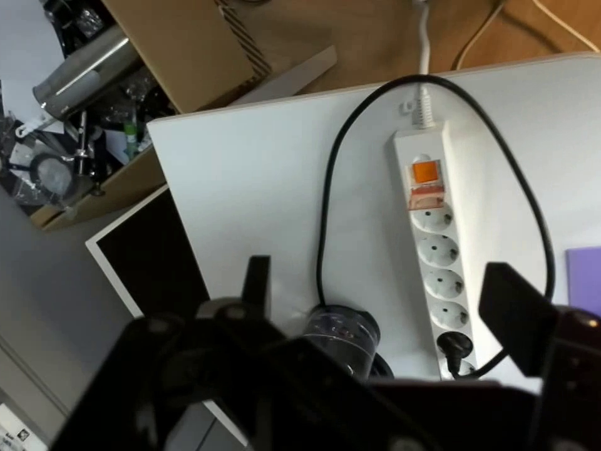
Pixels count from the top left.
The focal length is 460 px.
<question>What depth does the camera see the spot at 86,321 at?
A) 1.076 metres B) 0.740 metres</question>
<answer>A) 1.076 metres</answer>
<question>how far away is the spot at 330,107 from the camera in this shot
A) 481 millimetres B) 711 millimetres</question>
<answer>A) 481 millimetres</answer>
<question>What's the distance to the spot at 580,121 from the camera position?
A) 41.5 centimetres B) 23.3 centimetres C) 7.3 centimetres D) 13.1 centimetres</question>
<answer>A) 41.5 centimetres</answer>
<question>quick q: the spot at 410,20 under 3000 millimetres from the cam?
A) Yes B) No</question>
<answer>A) Yes</answer>
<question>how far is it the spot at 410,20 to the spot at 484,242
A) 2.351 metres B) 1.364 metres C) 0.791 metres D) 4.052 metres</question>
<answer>C) 0.791 metres</answer>
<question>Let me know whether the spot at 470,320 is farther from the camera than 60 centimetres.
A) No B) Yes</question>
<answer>A) No</answer>
